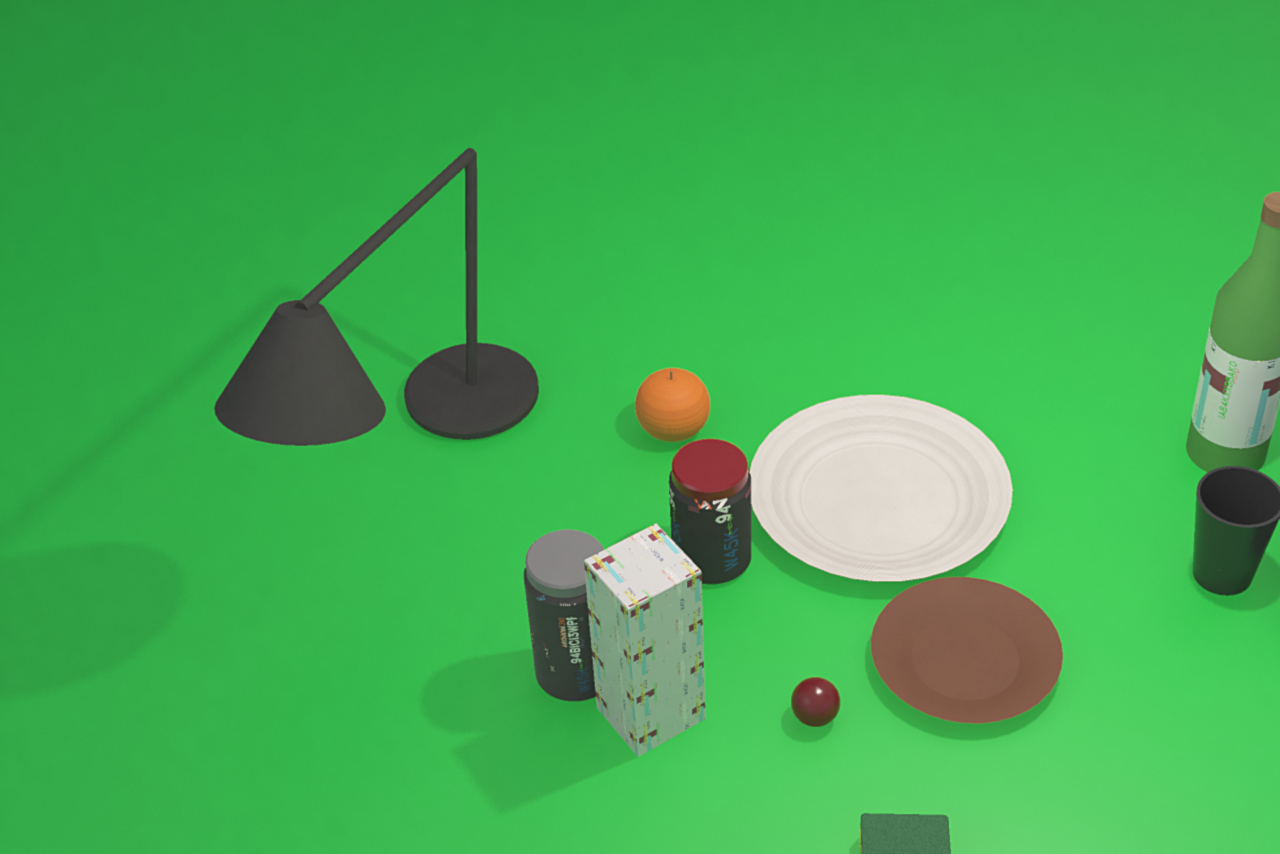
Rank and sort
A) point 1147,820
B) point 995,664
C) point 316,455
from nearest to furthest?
point 1147,820
point 995,664
point 316,455

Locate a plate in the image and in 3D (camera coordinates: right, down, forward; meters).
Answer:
[880, 488], at (0.231, 0.059, 1.913)

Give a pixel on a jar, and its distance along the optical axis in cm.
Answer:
(712,508), 176.1 cm

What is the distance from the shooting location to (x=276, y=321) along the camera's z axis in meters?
1.62

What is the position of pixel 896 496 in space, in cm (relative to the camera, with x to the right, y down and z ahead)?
(24.5, 6.6, 190.4)

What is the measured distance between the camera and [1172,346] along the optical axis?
2.05m

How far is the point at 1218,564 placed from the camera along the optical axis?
1.77m

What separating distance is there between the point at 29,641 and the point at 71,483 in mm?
204

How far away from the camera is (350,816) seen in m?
1.67

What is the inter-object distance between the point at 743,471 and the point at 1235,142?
880 millimetres

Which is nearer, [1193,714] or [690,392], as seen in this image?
[1193,714]

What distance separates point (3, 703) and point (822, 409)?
0.82 meters

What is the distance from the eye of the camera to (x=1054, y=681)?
1716 millimetres

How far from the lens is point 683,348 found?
6.818 feet

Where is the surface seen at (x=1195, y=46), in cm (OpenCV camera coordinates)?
(68.2, -46.7, 244.5)

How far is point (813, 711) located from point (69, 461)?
2.650 feet

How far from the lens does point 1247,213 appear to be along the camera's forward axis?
2.20 metres

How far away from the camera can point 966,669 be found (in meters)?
1.75
